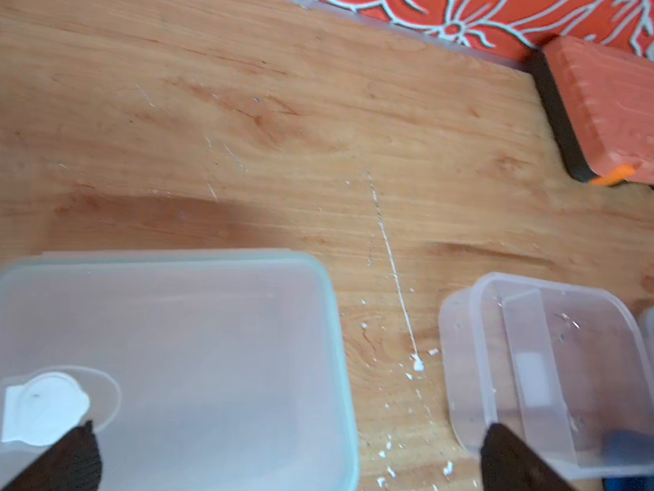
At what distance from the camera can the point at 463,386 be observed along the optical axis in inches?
14.88

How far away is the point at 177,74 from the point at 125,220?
0.139 metres

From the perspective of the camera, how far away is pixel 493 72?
55.6 centimetres

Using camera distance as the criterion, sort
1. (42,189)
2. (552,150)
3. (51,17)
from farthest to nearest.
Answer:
1. (552,150)
2. (51,17)
3. (42,189)

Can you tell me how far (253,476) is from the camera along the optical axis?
0.205 meters

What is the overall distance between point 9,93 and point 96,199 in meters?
0.101

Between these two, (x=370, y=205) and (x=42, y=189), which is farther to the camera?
(x=370, y=205)

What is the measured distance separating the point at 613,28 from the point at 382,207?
0.458m

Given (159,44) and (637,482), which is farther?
(637,482)

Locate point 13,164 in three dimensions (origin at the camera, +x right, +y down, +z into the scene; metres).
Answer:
(-0.222, -0.053, 0.257)

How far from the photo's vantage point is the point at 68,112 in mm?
284

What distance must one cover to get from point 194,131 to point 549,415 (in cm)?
41.0

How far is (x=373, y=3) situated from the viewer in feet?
1.602

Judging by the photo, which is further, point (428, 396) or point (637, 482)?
point (637, 482)

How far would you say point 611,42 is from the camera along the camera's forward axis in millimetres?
608

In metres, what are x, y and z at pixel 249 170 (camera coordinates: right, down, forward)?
(-0.070, -0.063, 0.343)

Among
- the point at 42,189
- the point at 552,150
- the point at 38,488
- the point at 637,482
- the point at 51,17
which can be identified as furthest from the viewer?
the point at 552,150

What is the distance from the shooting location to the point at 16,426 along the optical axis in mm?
167

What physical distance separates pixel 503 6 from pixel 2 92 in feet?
1.834

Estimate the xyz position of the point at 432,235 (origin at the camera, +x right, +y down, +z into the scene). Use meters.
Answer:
(0.103, -0.012, 0.417)

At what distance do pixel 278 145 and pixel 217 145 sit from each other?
0.058m

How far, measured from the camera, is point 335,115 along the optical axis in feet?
1.335

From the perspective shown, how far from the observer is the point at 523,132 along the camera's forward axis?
1.779 ft
